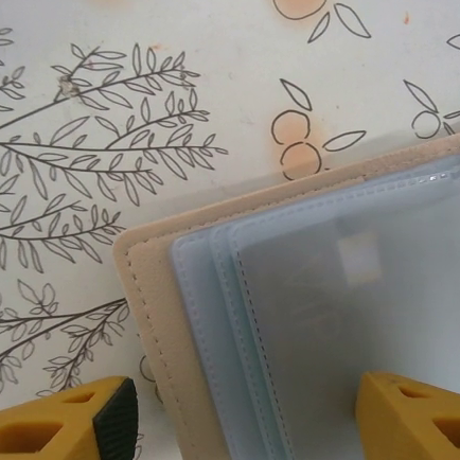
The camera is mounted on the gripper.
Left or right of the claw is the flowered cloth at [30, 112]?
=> left
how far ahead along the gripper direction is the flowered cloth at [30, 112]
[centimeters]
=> 2.2
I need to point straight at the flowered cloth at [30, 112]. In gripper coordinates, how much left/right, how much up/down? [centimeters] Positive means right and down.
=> -4.7, -5.8
